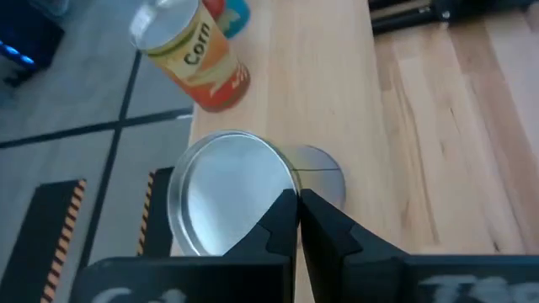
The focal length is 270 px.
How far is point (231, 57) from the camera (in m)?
0.245
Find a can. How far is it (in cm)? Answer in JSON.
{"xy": [177, 34], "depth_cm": 19.1}
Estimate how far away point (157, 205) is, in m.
1.464
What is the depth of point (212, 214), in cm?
13.4
